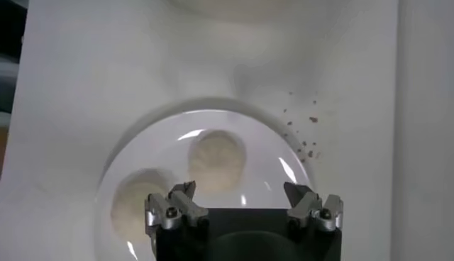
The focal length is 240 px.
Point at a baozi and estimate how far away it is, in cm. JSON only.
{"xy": [216, 159], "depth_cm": 35.2}
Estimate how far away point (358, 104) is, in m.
0.397
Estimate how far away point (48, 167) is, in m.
0.326
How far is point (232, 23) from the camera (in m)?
0.374
